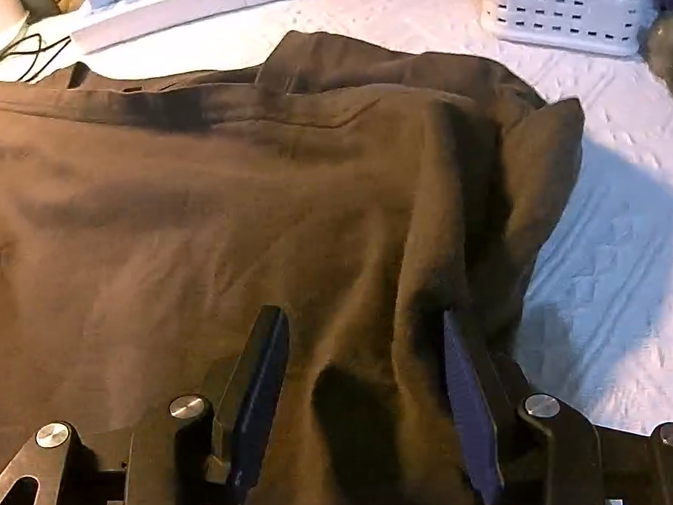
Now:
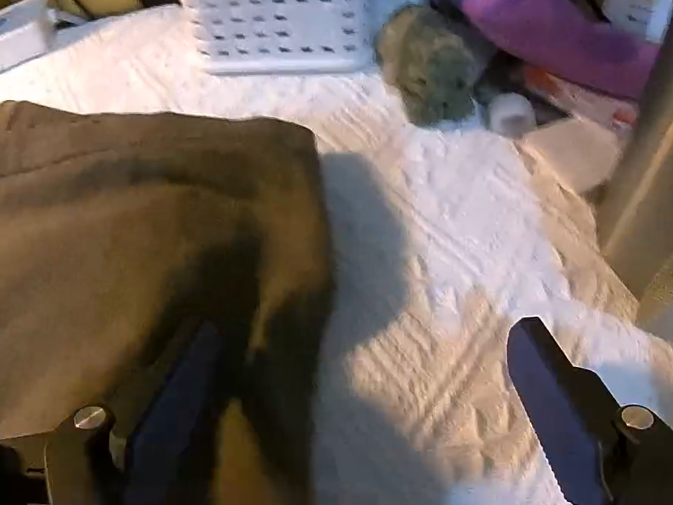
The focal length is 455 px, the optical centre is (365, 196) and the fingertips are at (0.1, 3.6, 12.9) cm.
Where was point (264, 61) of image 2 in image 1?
[556, 37]
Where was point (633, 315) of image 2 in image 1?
out of view
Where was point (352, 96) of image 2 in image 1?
[631, 79]
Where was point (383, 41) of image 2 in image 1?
[652, 37]
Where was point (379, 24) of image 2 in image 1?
[647, 23]
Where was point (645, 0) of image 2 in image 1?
out of view
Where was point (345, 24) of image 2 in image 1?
[627, 19]
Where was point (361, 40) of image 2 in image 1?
[634, 33]
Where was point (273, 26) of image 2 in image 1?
[570, 9]
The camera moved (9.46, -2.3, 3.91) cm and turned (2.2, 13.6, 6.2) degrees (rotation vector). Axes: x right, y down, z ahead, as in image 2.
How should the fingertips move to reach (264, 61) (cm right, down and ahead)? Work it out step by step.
Same point in image 1: (556, 37)
Lens distortion: too large to triangulate
Estimated depth ≈ 22.5 cm
Right of the camera ≈ -5.2 cm
Down from the camera ≈ -7.0 cm
Offset = (right, down, depth) - fingertips = (-5.2, -7.0, 22.5) - (0.1, 3.6, 12.9) = (-5.3, -10.6, 9.6) cm
Would closing now pinch that exact spot? no
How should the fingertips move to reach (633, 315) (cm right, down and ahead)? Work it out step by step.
Same point in image 1: out of view, so can't triangulate
Estimated depth ≈ 13.8 cm
Right of the camera ≈ 9.6 cm
Down from the camera ≈ 4.3 cm
Offset = (right, down, depth) - fingertips = (9.6, 4.3, 13.8) - (0.1, 3.6, 12.9) = (9.5, 0.7, 0.9) cm
Would closing now pinch that exact spot? no
